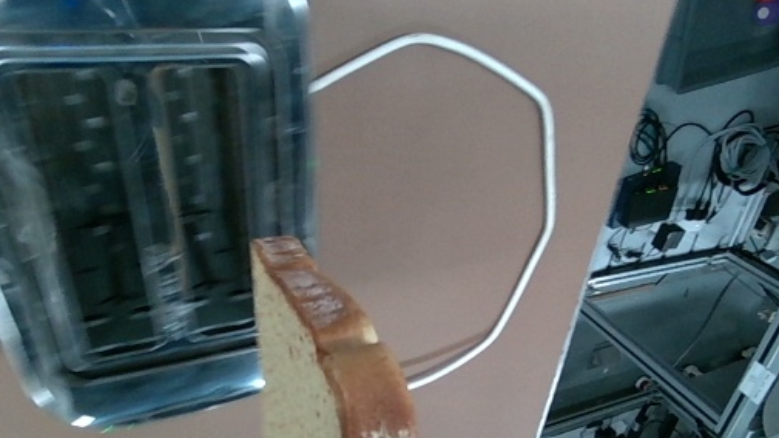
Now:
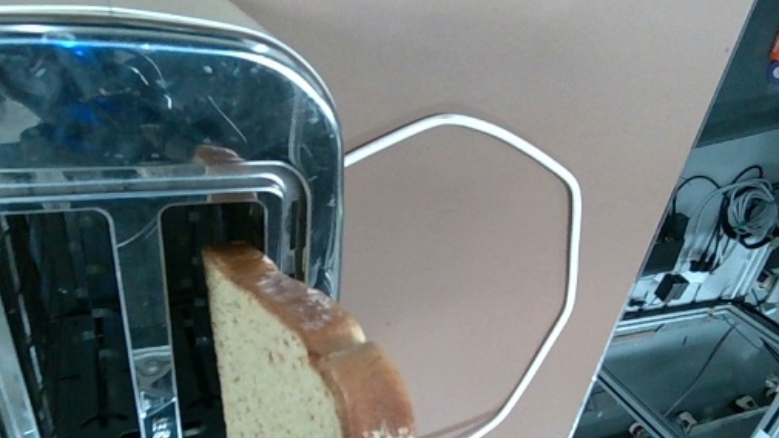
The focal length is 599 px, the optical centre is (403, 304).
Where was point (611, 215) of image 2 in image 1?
[583, 132]
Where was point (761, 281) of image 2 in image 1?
[759, 229]
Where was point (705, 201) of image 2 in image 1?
[697, 148]
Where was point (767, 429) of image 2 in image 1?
[761, 360]
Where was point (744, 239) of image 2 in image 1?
[738, 186]
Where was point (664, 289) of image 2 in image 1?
[660, 238]
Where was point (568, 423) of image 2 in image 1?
[557, 347]
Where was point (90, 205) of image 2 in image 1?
[96, 66]
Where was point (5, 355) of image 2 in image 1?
[34, 206]
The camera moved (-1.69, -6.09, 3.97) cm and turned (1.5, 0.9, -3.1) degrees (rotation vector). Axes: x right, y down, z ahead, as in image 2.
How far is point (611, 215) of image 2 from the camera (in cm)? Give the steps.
In image 1: (583, 132)
Lens distortion: small
Without the rotation = (583, 132) rotated by (-1.5, -0.9, 3.1) degrees = (580, 159)
Parallax in y = 159 - 215 = -56 px
Pixels from centre = 159 - 304 = -145 px
Depth = (focal length * move down - pixels from centre * move ahead) / parallax = (599 * (-6.09) - (-145) * 3.97) / (-56) = (-3647.91 - (-575.65)) / (-56) = -3072.26 / (-56) = 54.9 cm
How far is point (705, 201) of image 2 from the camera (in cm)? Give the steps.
In image 1: (697, 148)
Lens distortion: small
Without the rotation = (697, 148) rotated by (-1.5, -0.9, 3.1) degrees = (691, 181)
Parallax in y = 181 - 201 = -20 px
Pixels from centre = 181 - 304 = -123 px
Depth = (focal length * move down - pixels from centre * move ahead) / parallax = (599 * (-6.09) - (-123) * 3.97) / (-20) = (-3647.91 - (-488.31)) / (-20) = -3159.6 / (-20) = 158.0 cm
